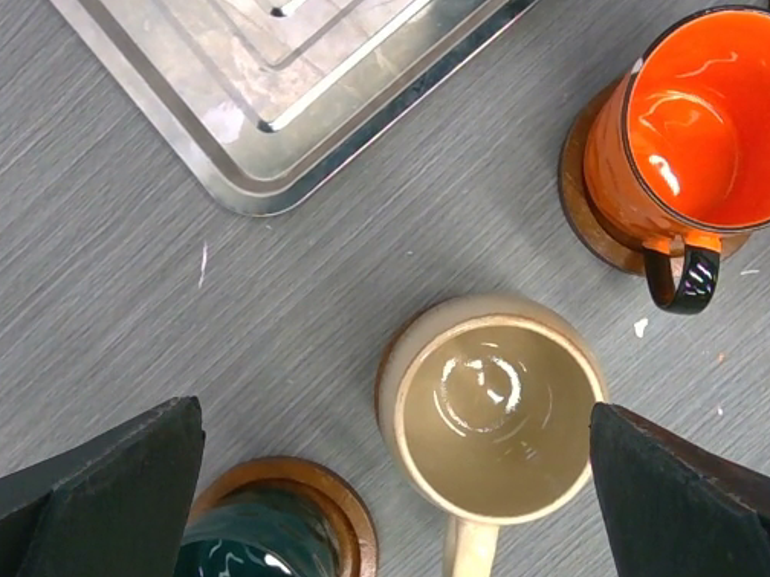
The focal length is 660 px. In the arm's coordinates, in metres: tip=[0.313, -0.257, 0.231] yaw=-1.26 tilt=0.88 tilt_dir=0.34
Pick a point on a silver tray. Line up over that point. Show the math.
Silver tray: at (272, 58)
Going straight down, the gripper lands at: (408, 381)
Gap right in the picture: about -0.077 m
Gap up in the picture: about 0.170 m
Picture right, in the arm's axes = (cos(yaw), sin(yaw)) = (cos(-1.26), sin(-1.26)) = (0.306, -0.952)
Picture up, in the arm's axes = (-sin(yaw), cos(yaw)) = (0.952, 0.306)
Move = gap right * picture right + gap up * picture up = -0.077 * (0.306, -0.952) + 0.170 * (0.952, 0.306) = (0.138, 0.125) m
Target = tip + move = (0.313, -0.257) + (0.138, 0.125) = (0.451, -0.132) m
Length of the move = sqrt(0.138^2 + 0.125^2) = 0.186 m
Lined up before the move (within 0.02 m)? 0.186 >= 0.02, so no
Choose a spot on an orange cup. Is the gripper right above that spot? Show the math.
Orange cup: at (712, 142)
Going straight down, the gripper lands at: (408, 381)
Gap right in the picture: about 0.155 m
Gap up in the picture: about 0.118 m
Picture right, in the arm's axes = (cos(yaw), sin(yaw)) = (cos(-1.26), sin(-1.26)) = (0.306, -0.952)
Picture up, in the arm's axes = (-sin(yaw), cos(yaw)) = (0.952, 0.306)
Move = gap right * picture right + gap up * picture up = 0.155 * (0.306, -0.952) + 0.118 * (0.952, 0.306) = (0.160, -0.111) m
Target = tip + move = (0.313, -0.257) + (0.160, -0.111) = (0.473, -0.368) m
Length of the move = sqrt(0.160^2 + (-0.111)^2) = 0.195 m
Lined up (within 0.02 m)? 0.195 >= 0.02, so no
